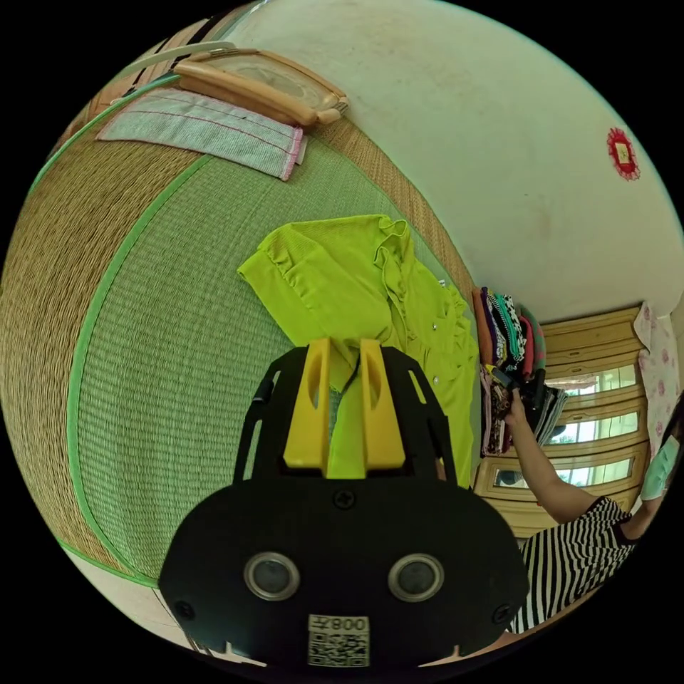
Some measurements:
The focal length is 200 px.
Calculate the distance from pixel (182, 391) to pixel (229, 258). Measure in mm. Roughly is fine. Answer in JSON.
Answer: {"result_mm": 181}
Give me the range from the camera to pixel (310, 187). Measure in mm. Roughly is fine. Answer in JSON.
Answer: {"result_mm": 338}
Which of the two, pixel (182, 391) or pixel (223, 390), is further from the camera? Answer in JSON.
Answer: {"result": "pixel (223, 390)"}
